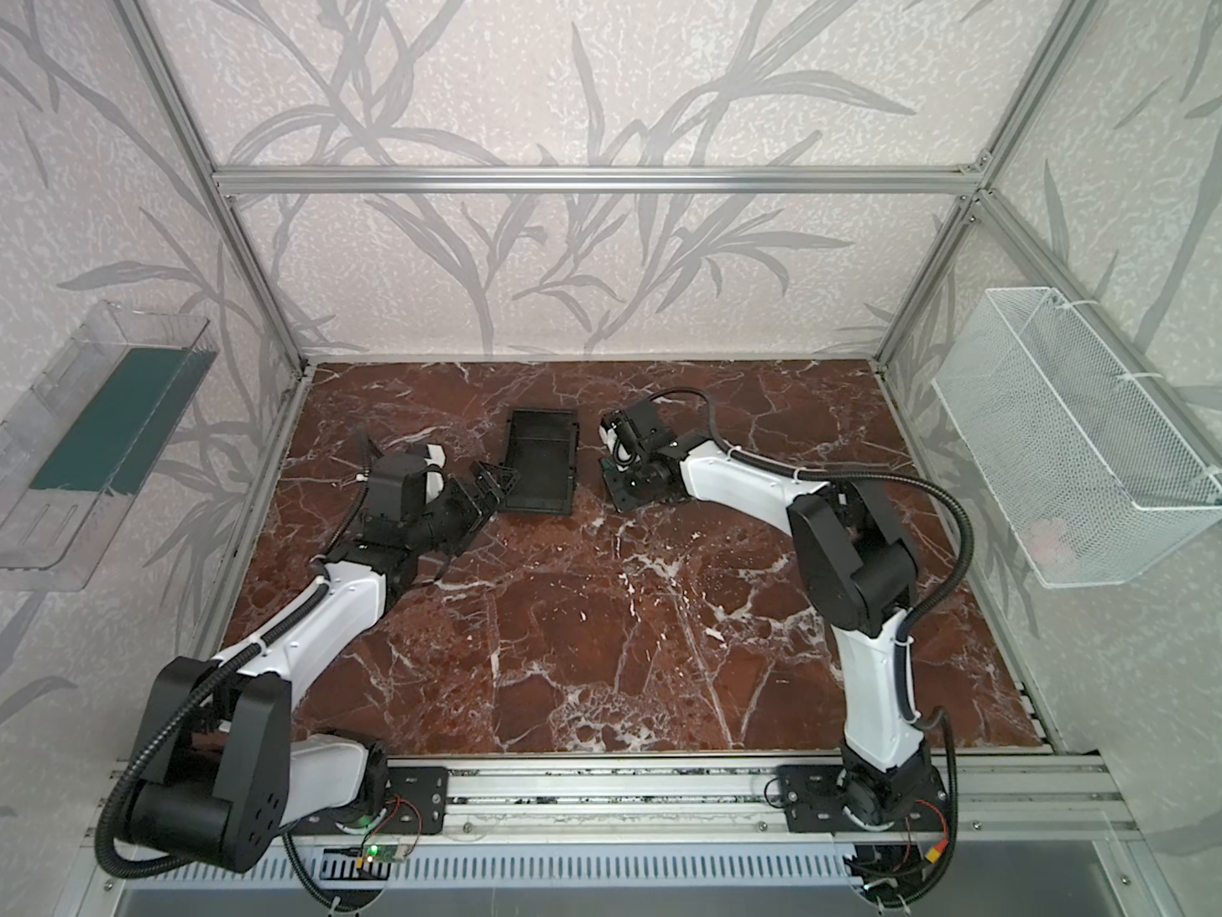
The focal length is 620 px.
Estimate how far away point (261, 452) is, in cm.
115.2
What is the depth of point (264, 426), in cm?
116.5
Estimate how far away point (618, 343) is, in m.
1.249
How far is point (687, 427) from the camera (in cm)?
113.8
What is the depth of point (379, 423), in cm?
114.0
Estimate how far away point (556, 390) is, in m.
1.193
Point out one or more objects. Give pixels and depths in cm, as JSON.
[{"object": "black rectangular plastic bin", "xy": [513, 485], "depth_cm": 81.7}]
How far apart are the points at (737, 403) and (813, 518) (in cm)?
64.6
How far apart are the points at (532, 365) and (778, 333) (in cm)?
50.1
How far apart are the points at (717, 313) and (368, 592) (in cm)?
86.4
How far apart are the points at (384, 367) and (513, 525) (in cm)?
45.4
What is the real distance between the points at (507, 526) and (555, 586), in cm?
13.0
